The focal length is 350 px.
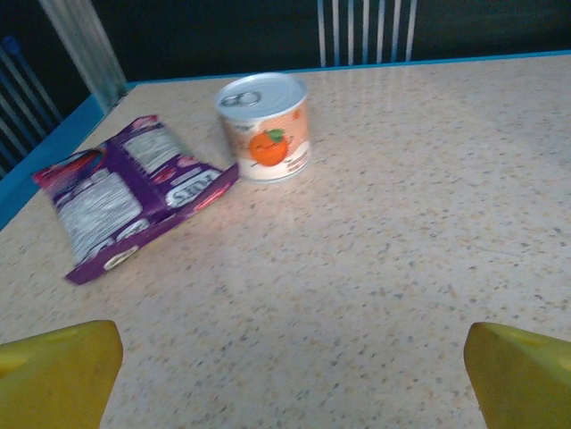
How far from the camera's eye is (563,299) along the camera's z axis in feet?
0.626

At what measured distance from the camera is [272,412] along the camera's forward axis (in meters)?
0.171

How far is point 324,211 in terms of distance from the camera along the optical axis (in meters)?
0.264

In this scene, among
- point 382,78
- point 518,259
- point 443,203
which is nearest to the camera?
point 518,259

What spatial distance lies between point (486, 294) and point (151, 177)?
0.801 feet

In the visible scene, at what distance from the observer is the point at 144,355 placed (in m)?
0.201

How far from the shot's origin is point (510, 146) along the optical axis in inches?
11.39

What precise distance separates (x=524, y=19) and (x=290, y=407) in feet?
1.606

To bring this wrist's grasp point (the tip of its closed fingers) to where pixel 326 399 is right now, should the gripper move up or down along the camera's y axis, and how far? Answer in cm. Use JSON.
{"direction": "down", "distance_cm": 5.8}

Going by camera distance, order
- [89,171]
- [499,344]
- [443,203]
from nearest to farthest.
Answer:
[499,344], [443,203], [89,171]

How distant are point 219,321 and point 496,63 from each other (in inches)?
16.23

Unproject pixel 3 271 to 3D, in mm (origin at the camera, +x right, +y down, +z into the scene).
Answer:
(-217, 44, 264)

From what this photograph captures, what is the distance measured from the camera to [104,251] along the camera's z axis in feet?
0.746

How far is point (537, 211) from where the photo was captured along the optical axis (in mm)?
237

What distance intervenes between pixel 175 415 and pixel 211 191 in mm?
146

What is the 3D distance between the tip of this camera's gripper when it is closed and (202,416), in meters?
0.113

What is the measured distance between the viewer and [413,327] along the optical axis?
19.1 cm

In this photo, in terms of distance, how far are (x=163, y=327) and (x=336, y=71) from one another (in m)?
0.361

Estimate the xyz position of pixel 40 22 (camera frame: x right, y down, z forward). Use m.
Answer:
(-0.294, -0.229, 0.413)

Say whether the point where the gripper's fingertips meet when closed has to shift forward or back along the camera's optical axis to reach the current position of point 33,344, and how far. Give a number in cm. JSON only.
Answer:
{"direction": "back", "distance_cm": 1.7}

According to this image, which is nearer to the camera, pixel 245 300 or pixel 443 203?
pixel 245 300

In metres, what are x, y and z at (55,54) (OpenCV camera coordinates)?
(-0.291, -0.202, 0.435)

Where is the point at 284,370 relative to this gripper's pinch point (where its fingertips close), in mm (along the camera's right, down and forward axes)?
(-2, 49, 91)

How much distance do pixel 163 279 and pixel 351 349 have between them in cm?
13.3

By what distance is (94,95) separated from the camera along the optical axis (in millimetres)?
499

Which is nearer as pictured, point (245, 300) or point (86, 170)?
point (245, 300)
